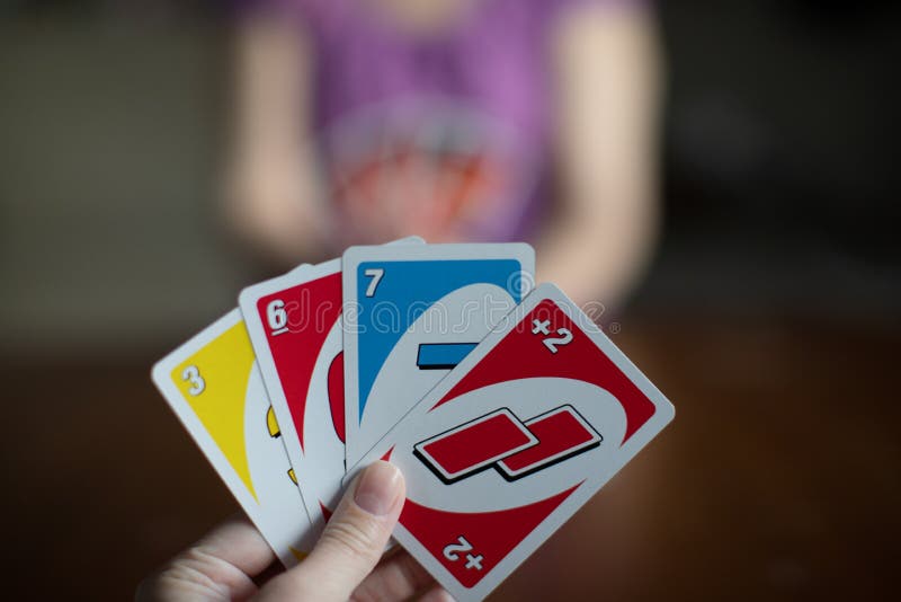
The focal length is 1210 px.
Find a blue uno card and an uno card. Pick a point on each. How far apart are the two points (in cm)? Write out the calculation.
Blue uno card: at (417, 324), depth ≈ 37.1 cm
Uno card: at (304, 372), depth ≈ 37.2 cm
Difference across the image ≈ 3.8 cm
Depth difference = 37.2 - 37.1 = 0.1 cm
Total distance = sqrt(difference across the image^2 + depth difference^2) = sqrt(3.8^2 + 0.1^2) = 3.8 cm
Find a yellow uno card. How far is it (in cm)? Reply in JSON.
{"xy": [238, 428], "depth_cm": 36.8}
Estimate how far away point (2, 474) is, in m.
0.480
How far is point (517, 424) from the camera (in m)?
0.368
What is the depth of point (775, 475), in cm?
45.9
